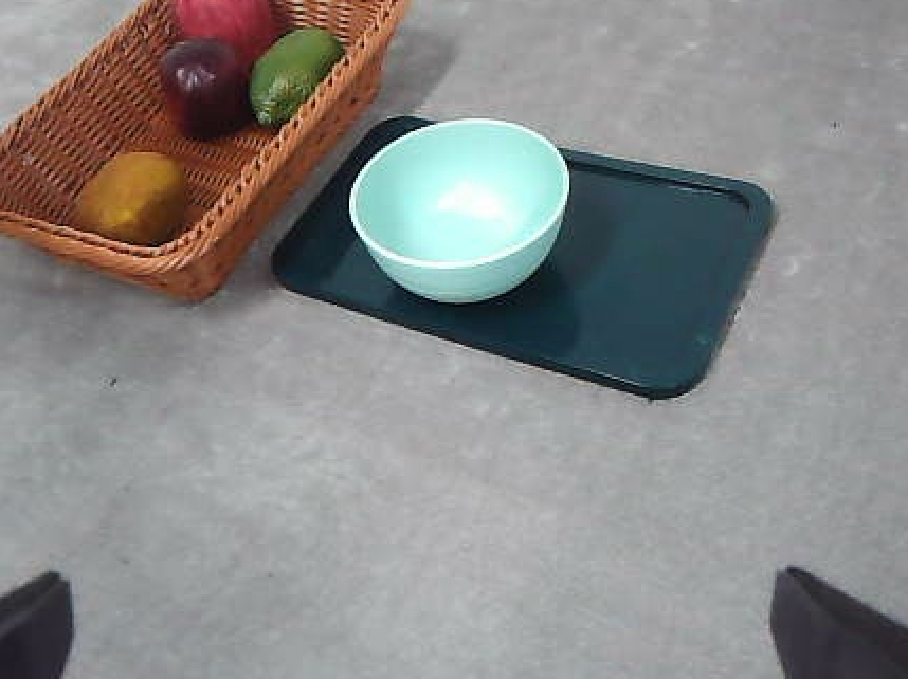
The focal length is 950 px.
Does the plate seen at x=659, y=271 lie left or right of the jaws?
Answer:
My answer: right.
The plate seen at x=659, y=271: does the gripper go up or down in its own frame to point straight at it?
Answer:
Go down.
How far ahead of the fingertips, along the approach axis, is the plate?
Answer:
415 mm in the pointing direction.
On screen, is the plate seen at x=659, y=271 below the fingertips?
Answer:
No.
